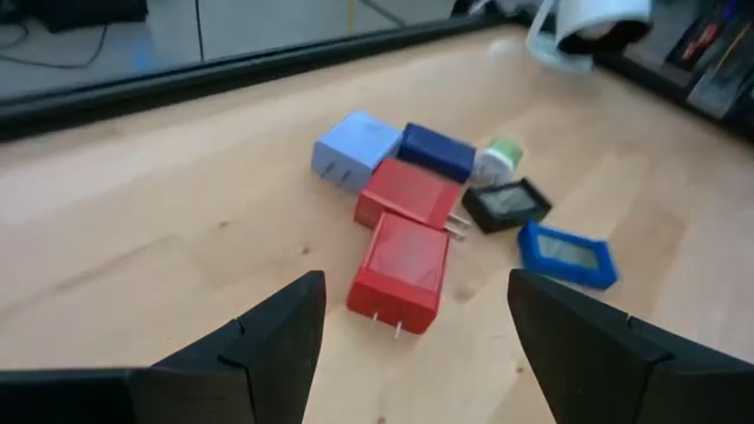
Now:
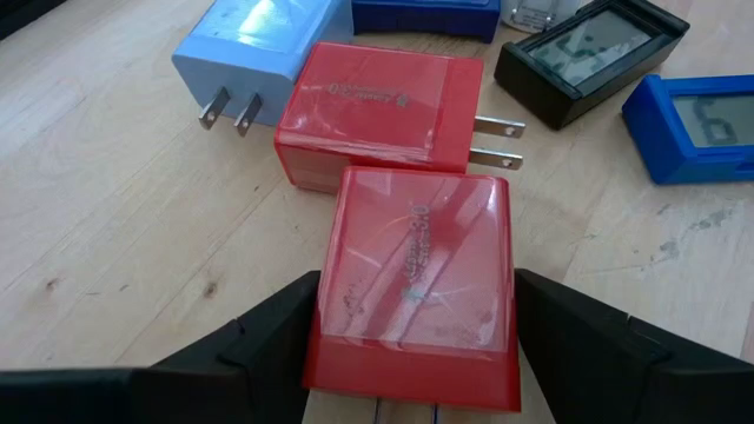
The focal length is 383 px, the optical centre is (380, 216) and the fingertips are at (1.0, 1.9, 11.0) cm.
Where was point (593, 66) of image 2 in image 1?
[507, 209]
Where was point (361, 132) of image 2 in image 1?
[399, 201]
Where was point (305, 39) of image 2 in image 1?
[379, 154]
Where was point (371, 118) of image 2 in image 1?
[405, 197]
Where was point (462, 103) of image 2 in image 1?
[445, 204]
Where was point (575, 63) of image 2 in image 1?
[500, 205]
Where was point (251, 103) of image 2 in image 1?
[345, 174]
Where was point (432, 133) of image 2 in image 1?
[430, 212]
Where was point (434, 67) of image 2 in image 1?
[436, 185]
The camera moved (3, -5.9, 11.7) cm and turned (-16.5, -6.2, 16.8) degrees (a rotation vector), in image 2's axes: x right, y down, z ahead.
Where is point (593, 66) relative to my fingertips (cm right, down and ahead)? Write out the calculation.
In image 1: (507, 209)
Lens distortion: small
Corrected for the turn = (507, 209) rotated by (16.5, 6.2, -16.8) degrees = (539, 45)
Shift in x = 539 - 593 = -54 px
Pixels from centre = 539 - 380 = 159 px
Depth = (focal length * move right - pixels from centre * move ahead) / shift = (383 * 3 - 159 * 11.7) / (-54) = (1149 - 1860.3) / (-54) = -711.3 / (-54) = 13.2 cm
Right of the camera = (x - centre x) * depth / focal length = (593 - 380) * 13.2 / 383 = 7.3 cm
Down from the camera = (y - centre y) * depth / focal length = (66 - 216) * 13.2 / 383 = -5.2 cm
Offset = (right, down, depth) - fingertips = (7.3, -5.2, 13.2) - (1.0, 1.9, 11.0) = (6.3, -7.1, 2.2) cm
Would the fingertips close on that exact spot? no
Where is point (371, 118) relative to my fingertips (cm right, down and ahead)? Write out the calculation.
In image 1: (405, 197)
Lens distortion: small
Corrected for the turn = (405, 197) rotated by (16.5, 6.2, -16.8) degrees = (426, 69)
Shift in x = 426 - 371 = 55 px
Pixels from centre = 426 - 380 = 46 px
Depth = (focal length * move right - pixels from centre * move ahead) / shift = (383 * 3 - 46 * 11.7) / 55 = (1149 - 538.2) / 55 = 610.8 / 55 = 11.1 cm
Right of the camera = (x - centre x) * depth / focal length = (371 - 380) * 11.1 / 383 = -0.3 cm
Down from the camera = (y - centre y) * depth / focal length = (118 - 216) * 11.1 / 383 = -2.8 cm
Offset = (right, down, depth) - fingertips = (-0.3, -2.8, 11.1) - (1.0, 1.9, 11.0) = (-1.3, -4.7, 0.1) cm
Would the fingertips close on that exact spot? no
